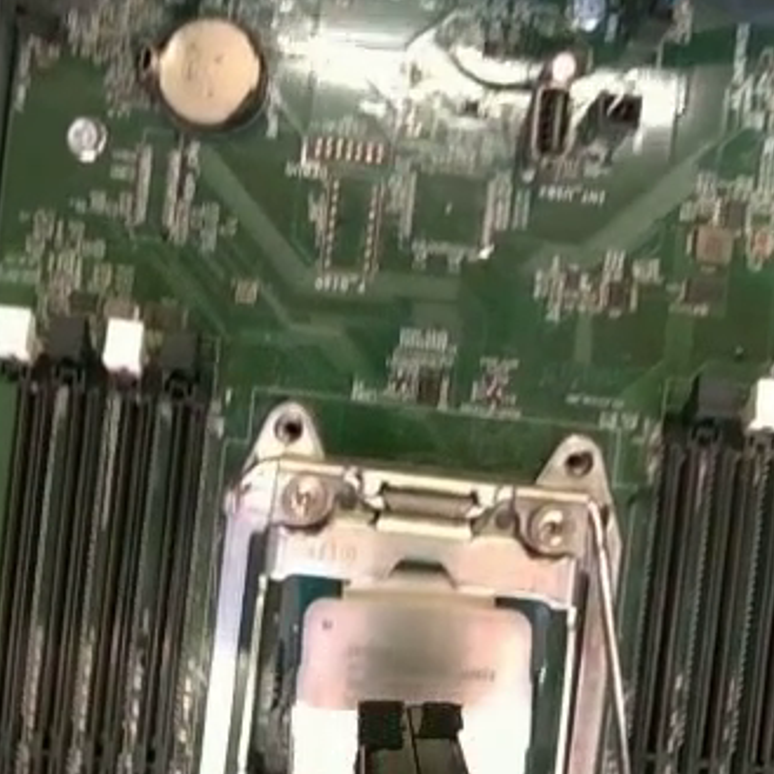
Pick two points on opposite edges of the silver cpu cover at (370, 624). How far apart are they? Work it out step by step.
Actual size ~ 7.6 cm
Endpoints: (220, 609), (615, 650)
Size in pixels = sqrt((615 - 220)**2 + (650 - 609)**2) = 397 px
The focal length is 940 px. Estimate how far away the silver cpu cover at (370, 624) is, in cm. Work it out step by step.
Depth = focal length * actual size / size in pixels = 940 * 7.6 / 397 = 18.0 cm
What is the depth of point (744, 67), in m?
0.180
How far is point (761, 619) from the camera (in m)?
0.175
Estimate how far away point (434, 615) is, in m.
0.173
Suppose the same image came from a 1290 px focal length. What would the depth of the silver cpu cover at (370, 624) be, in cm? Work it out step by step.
Depth = focal length * actual size / size in pixels = 1290 * 7.6 / 397 = 24.7 cm
